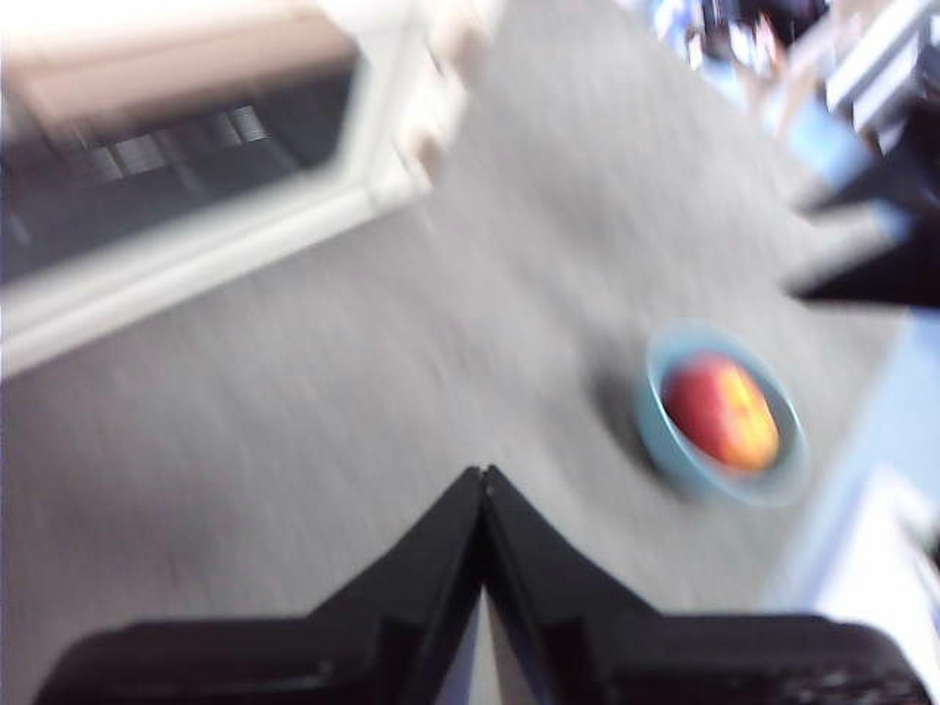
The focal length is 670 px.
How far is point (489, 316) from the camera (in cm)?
49.9
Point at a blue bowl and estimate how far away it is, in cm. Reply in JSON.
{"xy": [680, 461], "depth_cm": 44.0}
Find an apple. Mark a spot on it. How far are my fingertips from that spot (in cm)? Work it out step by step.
Where the fingertips would meet: pixel (486, 513), depth ~ 12.3 cm
Apple: pixel (713, 400), depth ~ 43.7 cm
Forward = object depth - fingertip depth = 43.7 - 12.3 = 31.4 cm
Right of the fingertips ~ 15.1 cm
Down from the fingertips ~ 0.1 cm
Total distance = sqrt(forward**2 + right**2 + down**2) = sqrt(31.4**2 + 15.1**2 + 0.1**2) = 34.8 cm
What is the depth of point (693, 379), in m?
0.45
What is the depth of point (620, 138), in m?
0.70
